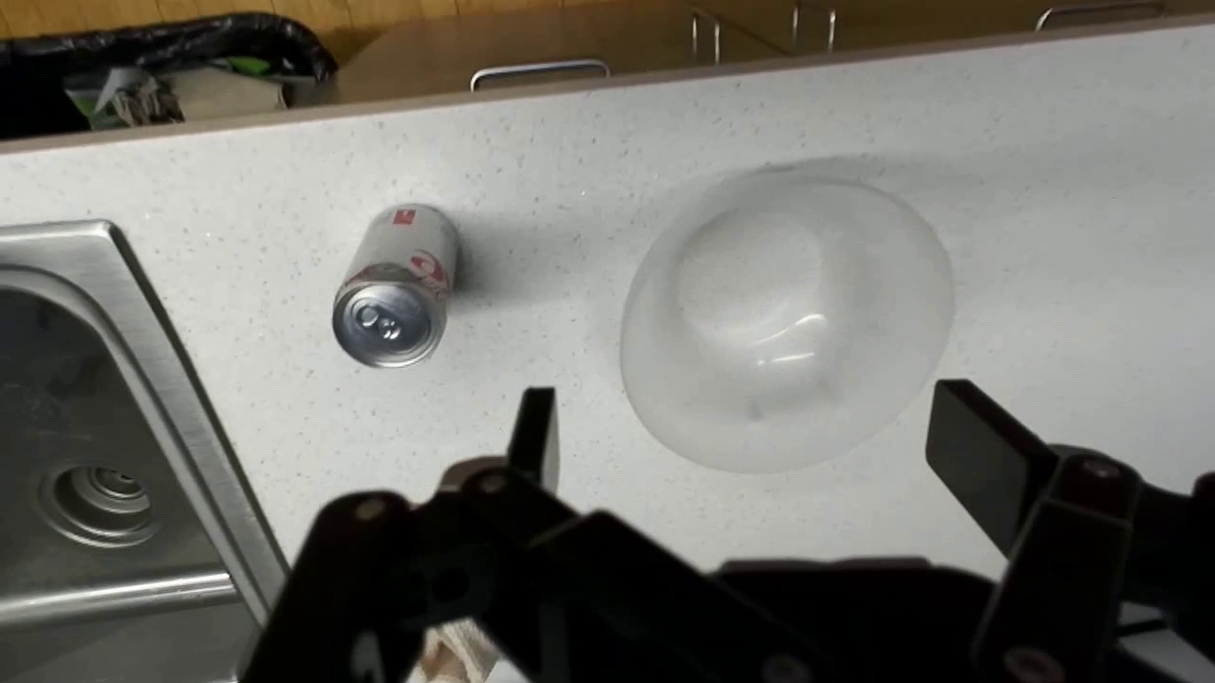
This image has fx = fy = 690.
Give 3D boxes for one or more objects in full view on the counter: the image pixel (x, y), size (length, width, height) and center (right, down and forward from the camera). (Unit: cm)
soda can: [389, 310]; [5.4, 5.4, 10.6]; [-11.5, -4.0, 39.4] cm
translucent plastic bowl: [785, 319]; [19.2, 18.8, 8.5]; [10.6, -1.5, 44.7] cm

